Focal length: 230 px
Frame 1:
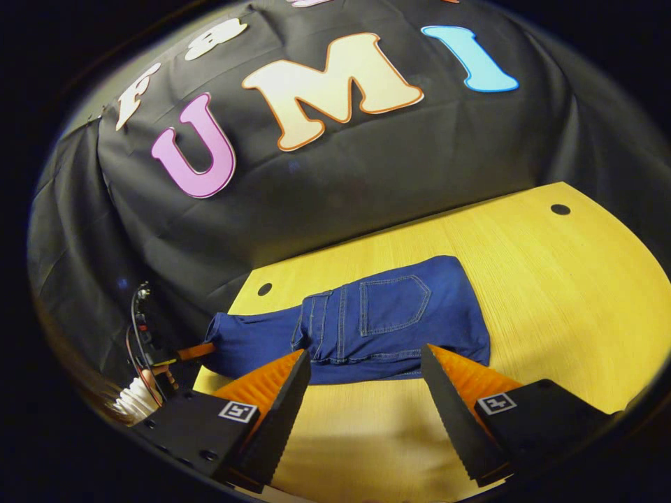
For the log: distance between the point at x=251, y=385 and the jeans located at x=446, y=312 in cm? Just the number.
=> 29.4
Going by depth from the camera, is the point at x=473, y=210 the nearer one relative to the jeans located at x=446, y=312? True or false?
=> false
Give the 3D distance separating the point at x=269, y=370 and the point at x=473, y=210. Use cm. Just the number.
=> 63.4
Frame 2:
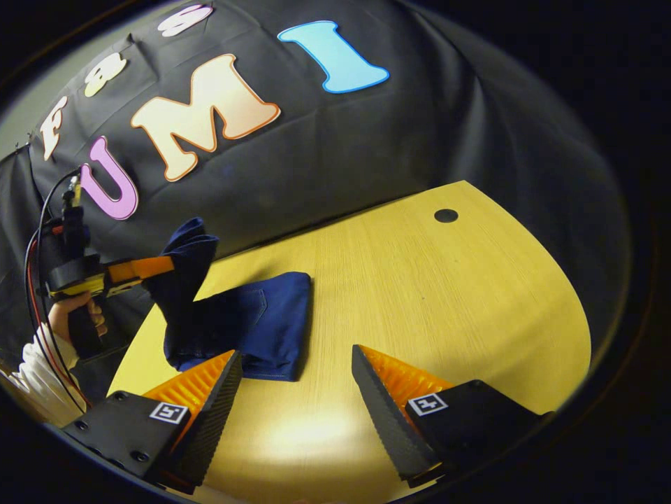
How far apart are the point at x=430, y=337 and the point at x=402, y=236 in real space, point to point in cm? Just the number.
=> 27.0
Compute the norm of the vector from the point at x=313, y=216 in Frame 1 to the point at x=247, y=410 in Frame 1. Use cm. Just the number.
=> 59.7
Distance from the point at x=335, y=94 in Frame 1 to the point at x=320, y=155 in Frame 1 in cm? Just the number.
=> 19.0
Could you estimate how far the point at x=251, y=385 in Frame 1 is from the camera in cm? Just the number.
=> 9.4
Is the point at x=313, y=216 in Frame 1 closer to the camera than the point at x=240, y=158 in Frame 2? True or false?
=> false
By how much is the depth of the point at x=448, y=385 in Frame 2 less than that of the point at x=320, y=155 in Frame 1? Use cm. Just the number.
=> 42.9
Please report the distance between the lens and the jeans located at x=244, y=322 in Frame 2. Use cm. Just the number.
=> 38.0
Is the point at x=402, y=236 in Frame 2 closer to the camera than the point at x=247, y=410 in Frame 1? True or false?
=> false
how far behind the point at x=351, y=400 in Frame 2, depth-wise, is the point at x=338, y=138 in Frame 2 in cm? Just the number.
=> 24.9
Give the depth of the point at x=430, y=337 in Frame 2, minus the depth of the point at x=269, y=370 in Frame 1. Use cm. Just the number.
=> 17.2
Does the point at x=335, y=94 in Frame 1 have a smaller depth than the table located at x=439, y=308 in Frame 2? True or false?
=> false
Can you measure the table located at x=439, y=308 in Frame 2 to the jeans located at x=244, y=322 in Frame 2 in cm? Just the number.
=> 34.9
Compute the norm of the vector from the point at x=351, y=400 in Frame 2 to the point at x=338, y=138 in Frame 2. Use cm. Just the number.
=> 60.0
